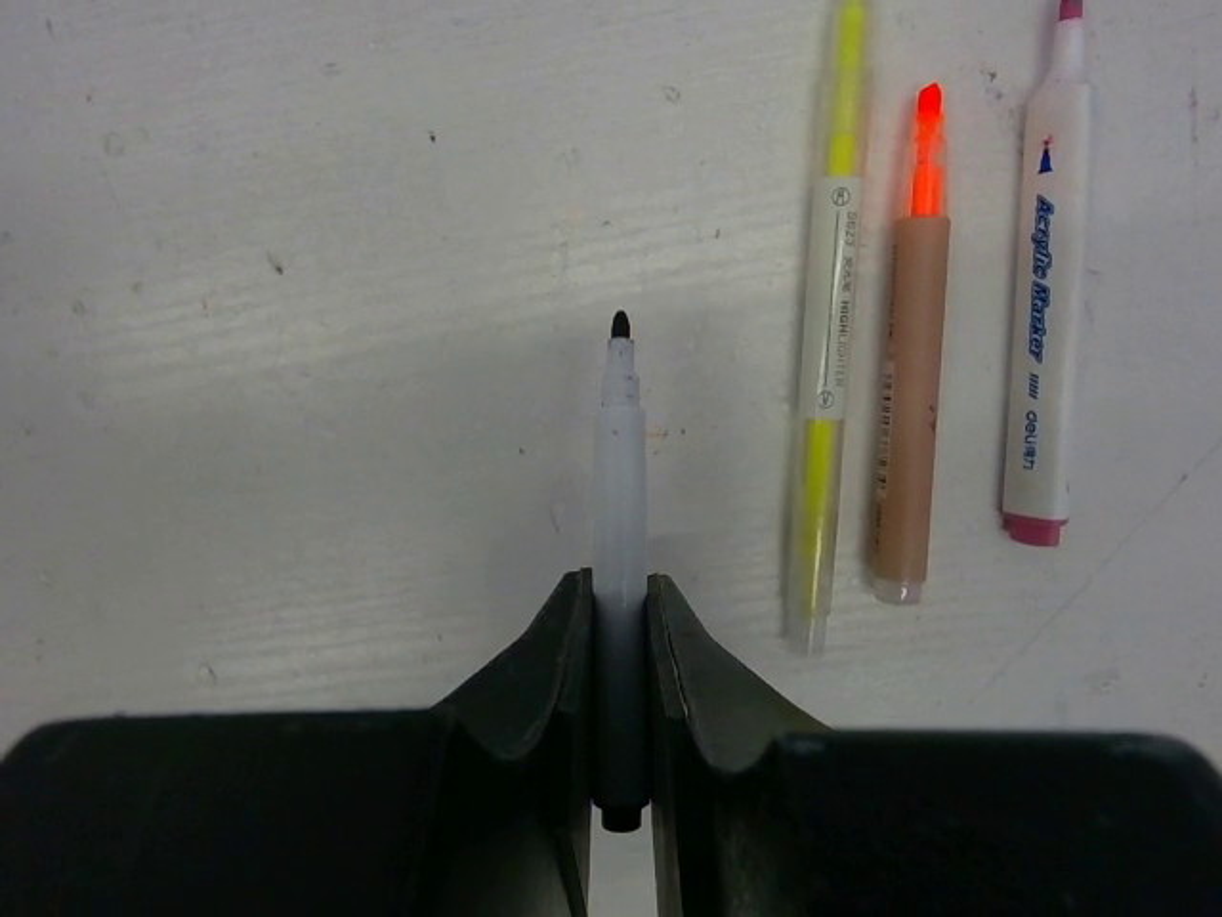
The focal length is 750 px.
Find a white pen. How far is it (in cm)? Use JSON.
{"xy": [621, 717], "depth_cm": 11.7}
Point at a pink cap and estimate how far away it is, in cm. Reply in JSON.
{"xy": [1041, 533], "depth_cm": 15.7}
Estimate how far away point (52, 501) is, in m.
0.164
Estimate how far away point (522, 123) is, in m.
0.153
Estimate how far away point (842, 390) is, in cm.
15.5
